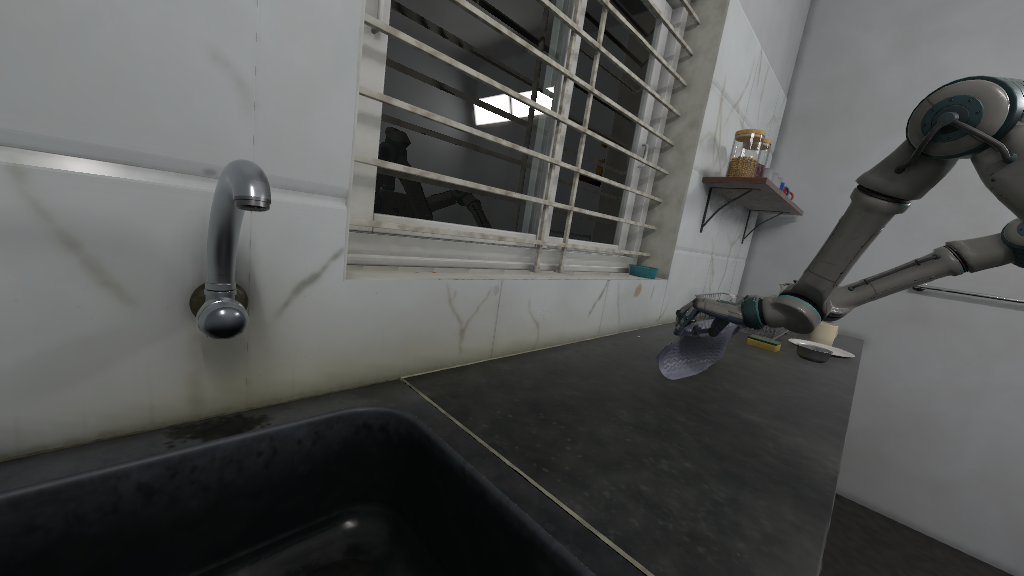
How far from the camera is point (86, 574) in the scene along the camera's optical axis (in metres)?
0.377

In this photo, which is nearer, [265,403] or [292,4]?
[292,4]

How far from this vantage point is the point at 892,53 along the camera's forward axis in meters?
1.766

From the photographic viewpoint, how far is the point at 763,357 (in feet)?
3.971

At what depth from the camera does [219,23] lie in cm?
40.5

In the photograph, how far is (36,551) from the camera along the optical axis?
350 mm

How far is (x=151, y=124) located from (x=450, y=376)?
1.769 ft

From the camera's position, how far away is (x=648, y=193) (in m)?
1.466

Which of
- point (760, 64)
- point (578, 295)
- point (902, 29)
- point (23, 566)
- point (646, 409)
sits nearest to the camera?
point (23, 566)

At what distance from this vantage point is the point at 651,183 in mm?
1465

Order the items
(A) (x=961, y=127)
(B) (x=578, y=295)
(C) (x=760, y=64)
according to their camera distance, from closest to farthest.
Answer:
(A) (x=961, y=127) → (B) (x=578, y=295) → (C) (x=760, y=64)

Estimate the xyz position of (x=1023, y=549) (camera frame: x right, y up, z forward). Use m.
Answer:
(2.117, -1.082, 1.524)

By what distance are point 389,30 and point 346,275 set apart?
41.1 centimetres

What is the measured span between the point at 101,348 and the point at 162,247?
4.83 inches

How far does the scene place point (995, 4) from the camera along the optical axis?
1.553 m

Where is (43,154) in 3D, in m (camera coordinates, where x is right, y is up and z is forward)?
(-0.439, 0.125, 0.345)

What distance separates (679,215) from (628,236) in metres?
0.202

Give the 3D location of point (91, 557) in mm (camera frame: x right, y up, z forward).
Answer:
(-431, -277, 378)

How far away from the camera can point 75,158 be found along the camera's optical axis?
1.178 feet

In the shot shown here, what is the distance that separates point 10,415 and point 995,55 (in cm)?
301.3

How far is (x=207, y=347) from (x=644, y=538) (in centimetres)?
56.0

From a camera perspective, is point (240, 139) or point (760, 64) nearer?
point (240, 139)

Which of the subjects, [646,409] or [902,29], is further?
[902,29]
